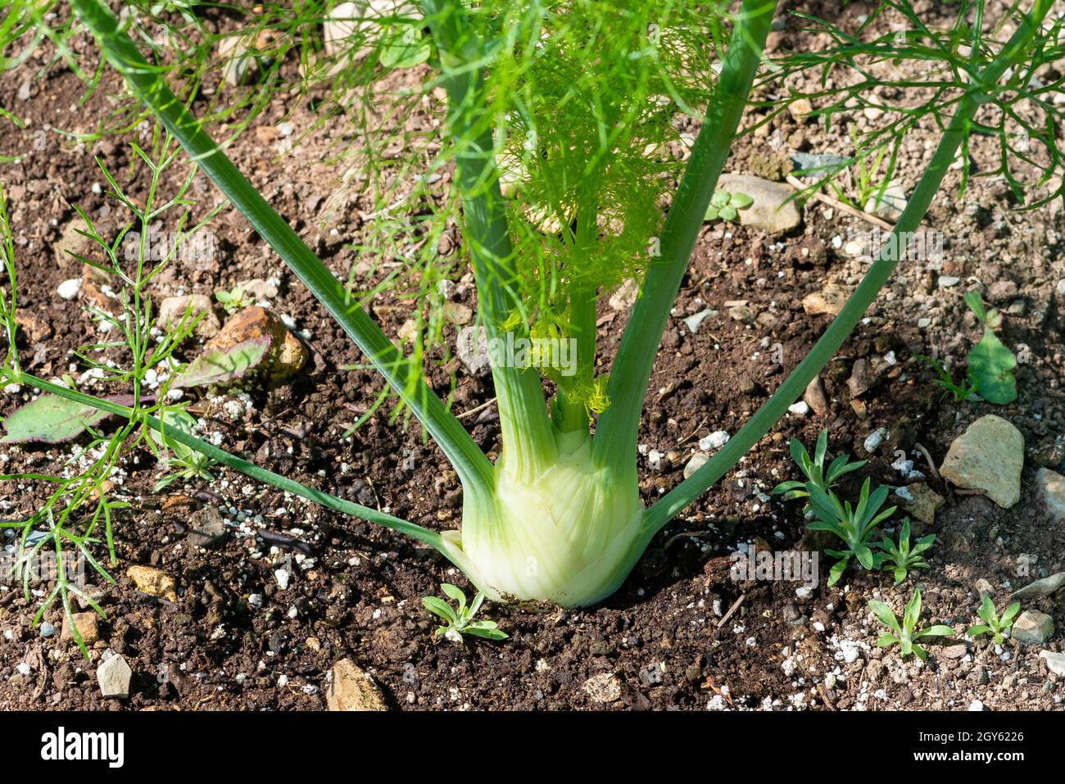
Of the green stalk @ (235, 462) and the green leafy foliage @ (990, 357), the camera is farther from the green leafy foliage.
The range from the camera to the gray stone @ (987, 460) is 754 mm.
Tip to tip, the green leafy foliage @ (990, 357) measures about 56 mm.
